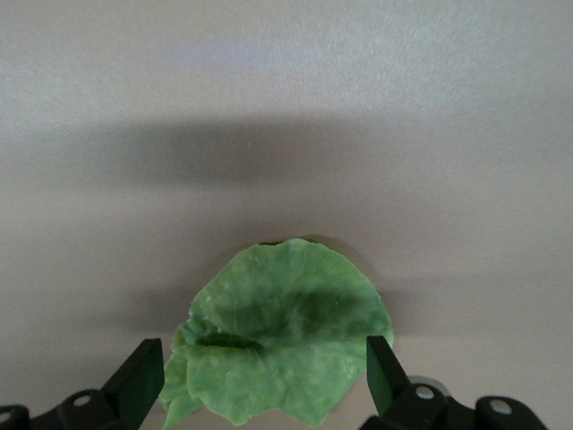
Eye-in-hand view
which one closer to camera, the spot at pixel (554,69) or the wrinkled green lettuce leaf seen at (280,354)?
The spot at pixel (554,69)

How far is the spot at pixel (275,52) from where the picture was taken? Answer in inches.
5.9 inches

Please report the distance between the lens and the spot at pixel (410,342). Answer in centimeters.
18.9 centimeters

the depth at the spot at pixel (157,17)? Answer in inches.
5.9 inches

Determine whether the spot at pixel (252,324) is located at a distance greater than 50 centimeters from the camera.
No

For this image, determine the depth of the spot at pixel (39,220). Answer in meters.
0.181 meters

